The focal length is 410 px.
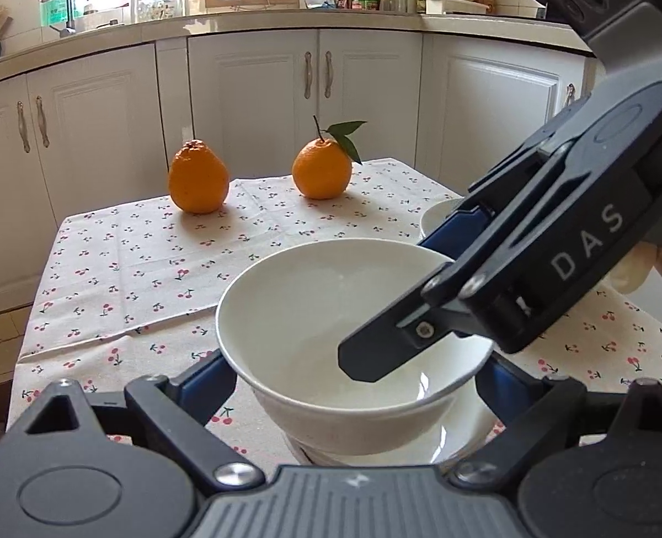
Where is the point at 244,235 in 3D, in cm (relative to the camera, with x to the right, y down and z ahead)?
(-10.1, -3.9, 47.0)

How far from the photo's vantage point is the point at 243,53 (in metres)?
1.01

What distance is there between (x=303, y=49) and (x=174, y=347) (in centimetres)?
103.8

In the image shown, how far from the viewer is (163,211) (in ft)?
1.74

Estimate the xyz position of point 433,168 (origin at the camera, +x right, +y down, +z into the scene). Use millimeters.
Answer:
(353, -349, 1367)

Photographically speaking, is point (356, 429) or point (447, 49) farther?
point (447, 49)

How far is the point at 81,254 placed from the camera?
433mm

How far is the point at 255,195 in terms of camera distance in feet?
1.87

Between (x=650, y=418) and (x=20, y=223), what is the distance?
52.35 inches

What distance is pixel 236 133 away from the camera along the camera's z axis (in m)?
1.13

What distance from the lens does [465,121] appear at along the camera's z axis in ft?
3.77

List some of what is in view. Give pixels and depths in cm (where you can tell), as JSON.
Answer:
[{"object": "cherry-print tablecloth", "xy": [151, 271], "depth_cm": 40.3}, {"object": "white bowl", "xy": [329, 321], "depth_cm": 19.5}, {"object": "white plate", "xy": [449, 442]}]

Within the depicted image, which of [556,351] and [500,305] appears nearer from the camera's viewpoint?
[500,305]

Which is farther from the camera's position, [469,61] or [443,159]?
[443,159]

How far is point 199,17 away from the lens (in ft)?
2.88

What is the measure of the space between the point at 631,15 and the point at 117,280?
451 mm

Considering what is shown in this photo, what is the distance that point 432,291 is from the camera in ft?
0.34

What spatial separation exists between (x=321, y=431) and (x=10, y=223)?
4.111 feet
